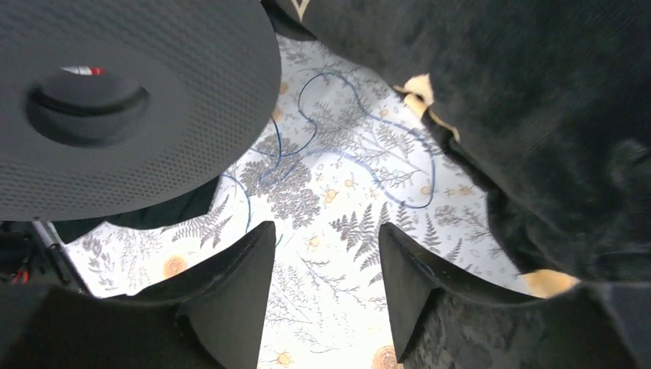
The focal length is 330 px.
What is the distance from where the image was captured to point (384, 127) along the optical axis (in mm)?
400

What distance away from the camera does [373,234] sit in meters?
0.376

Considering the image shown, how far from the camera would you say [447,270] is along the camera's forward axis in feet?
0.294

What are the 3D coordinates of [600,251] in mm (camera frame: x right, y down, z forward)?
(196, 46, 237)

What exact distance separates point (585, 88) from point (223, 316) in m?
0.232

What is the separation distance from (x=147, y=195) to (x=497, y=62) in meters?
0.262

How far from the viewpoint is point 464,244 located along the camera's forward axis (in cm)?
35.0

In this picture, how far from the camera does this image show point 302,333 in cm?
37.2

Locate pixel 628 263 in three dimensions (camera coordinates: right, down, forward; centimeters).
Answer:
(20.1, 5.0, 22.0)

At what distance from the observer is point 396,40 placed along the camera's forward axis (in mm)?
281

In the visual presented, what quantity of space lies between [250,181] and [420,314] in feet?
1.210

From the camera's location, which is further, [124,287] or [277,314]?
[124,287]

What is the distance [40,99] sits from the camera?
153 millimetres

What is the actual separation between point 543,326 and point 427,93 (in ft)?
0.930

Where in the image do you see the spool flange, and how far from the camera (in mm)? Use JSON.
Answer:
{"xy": [131, 101], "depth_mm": 171}

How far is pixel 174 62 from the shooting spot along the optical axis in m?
0.157

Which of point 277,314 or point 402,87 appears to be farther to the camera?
point 277,314

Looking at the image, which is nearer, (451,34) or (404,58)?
(451,34)
